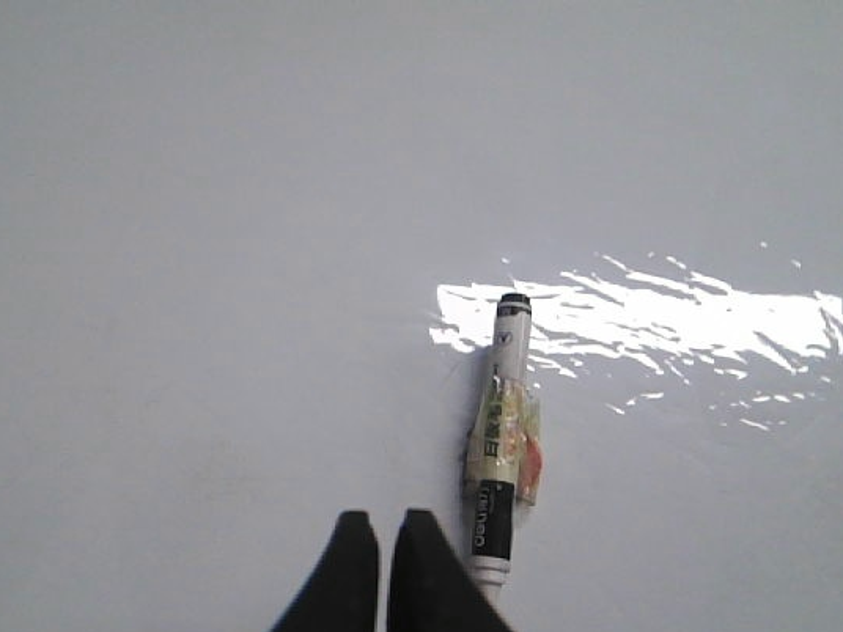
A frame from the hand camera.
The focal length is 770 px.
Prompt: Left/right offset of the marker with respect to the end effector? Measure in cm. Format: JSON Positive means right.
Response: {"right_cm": 5.3}

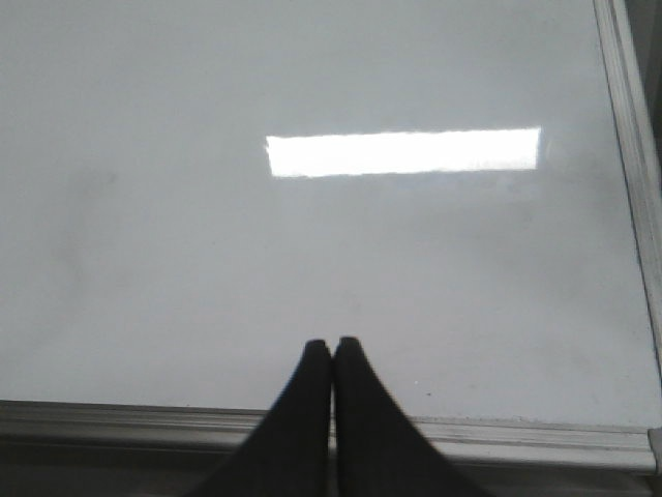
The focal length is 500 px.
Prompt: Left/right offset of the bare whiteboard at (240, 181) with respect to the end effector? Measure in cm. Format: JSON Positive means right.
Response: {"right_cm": -5.5}

